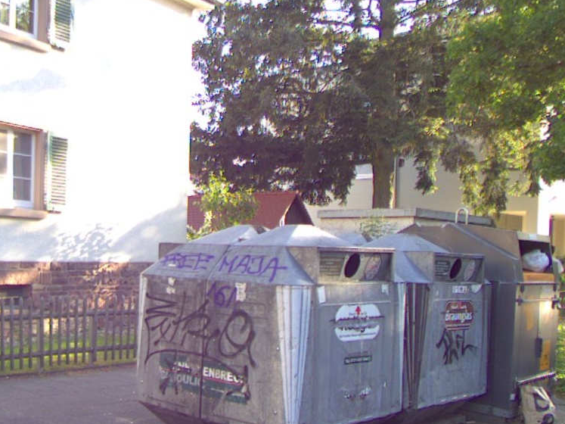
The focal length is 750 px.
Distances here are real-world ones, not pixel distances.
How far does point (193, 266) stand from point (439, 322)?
2.10 meters

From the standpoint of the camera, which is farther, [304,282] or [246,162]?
[246,162]

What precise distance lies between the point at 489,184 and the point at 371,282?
965 inches

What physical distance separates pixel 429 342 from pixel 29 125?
840 cm

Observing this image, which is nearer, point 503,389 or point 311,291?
point 311,291

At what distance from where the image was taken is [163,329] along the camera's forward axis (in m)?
5.58

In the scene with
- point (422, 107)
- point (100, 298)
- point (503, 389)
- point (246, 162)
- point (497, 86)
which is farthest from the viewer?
point (246, 162)

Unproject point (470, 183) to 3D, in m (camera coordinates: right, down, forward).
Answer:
(6.63, -0.92, 29.81)

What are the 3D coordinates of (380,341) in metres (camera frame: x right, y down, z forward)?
(0.67, 0.90, 5.62)

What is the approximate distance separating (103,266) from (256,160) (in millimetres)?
17743

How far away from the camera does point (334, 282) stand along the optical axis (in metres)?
5.21

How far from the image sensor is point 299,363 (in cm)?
494

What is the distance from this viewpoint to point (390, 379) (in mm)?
5778

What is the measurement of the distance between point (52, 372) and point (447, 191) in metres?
29.6

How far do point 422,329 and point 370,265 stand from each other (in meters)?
0.81

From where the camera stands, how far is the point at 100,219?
13.8 metres

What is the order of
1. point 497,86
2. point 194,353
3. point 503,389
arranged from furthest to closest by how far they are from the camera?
point 497,86 > point 503,389 > point 194,353

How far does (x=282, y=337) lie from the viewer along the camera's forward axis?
4952 mm

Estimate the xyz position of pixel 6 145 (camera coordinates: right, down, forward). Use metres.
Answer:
(-4.55, -1.10, 11.97)

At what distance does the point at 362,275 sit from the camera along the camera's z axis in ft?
18.5

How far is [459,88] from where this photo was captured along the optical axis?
581 inches

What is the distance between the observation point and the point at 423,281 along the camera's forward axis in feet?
20.3

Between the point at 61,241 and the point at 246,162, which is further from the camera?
the point at 246,162
